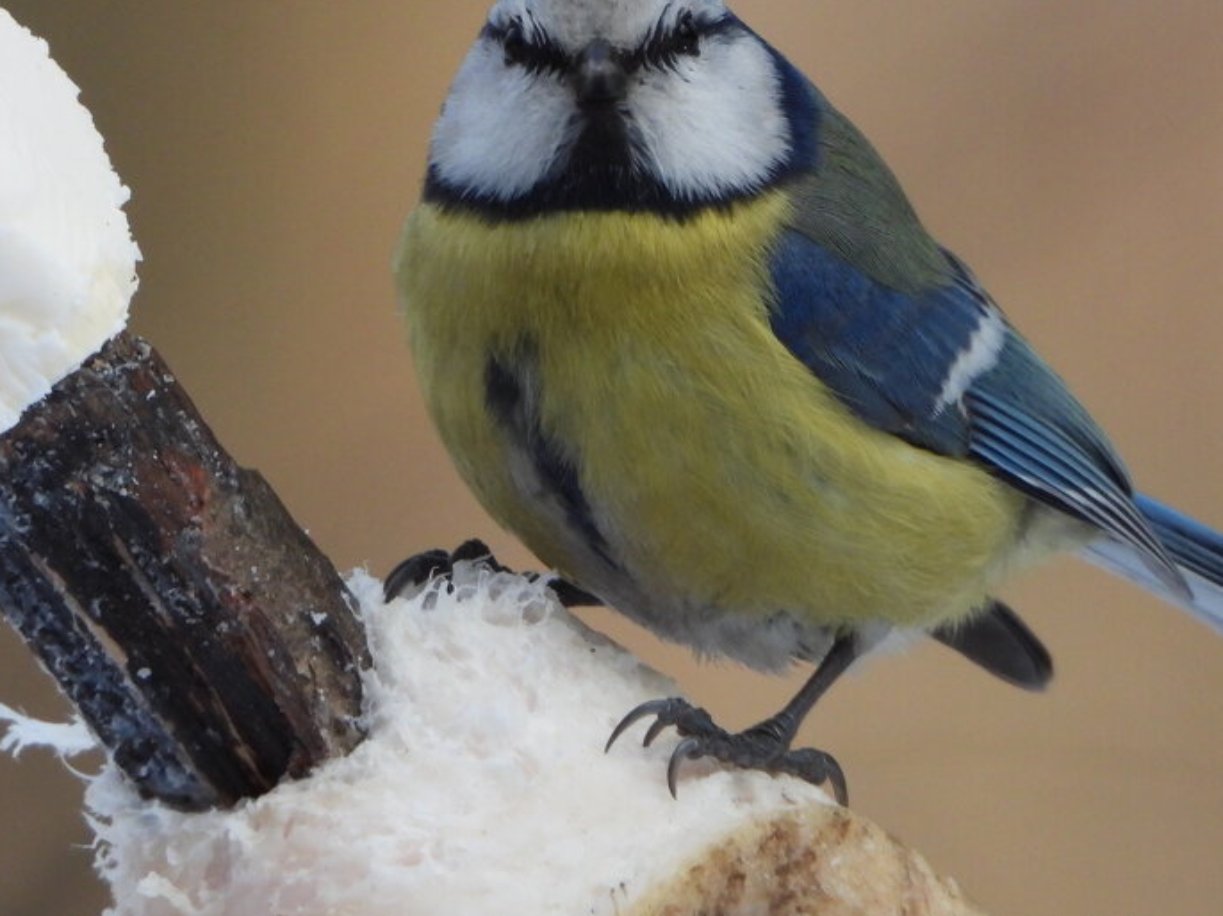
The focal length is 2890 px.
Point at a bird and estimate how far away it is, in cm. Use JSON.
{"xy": [753, 373], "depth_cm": 29.3}
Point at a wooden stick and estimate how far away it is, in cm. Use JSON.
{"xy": [161, 583], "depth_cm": 22.8}
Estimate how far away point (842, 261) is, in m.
0.312
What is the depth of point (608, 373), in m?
0.289
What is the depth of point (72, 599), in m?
0.227
